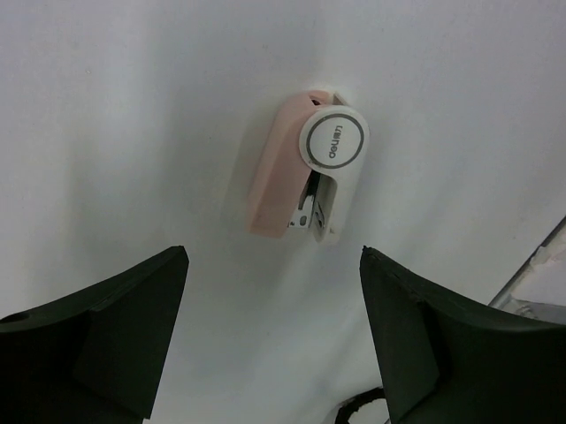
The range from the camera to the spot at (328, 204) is 14 cm.
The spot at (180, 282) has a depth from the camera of 14 cm.
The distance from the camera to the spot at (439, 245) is 20 cm.
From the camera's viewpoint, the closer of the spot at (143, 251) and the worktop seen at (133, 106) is the worktop seen at (133, 106).
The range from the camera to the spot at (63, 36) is 12 cm.
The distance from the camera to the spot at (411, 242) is 19 cm.
